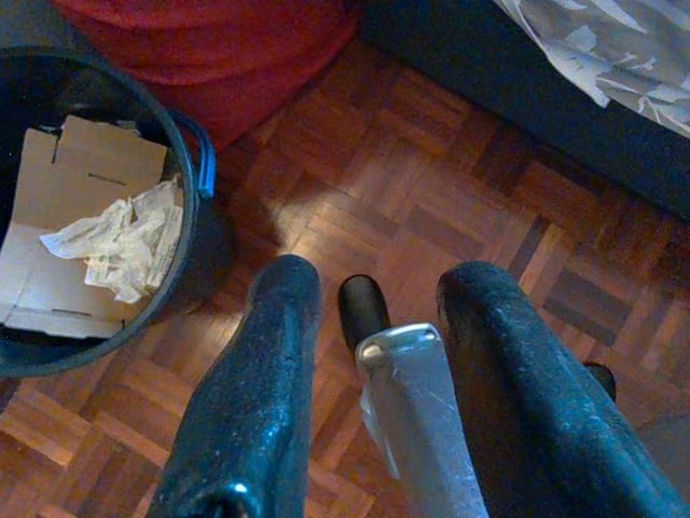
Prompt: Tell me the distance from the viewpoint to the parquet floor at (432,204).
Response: roughly 674 mm

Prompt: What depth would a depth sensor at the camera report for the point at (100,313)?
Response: roughly 516 mm

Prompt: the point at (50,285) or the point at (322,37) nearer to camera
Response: the point at (50,285)

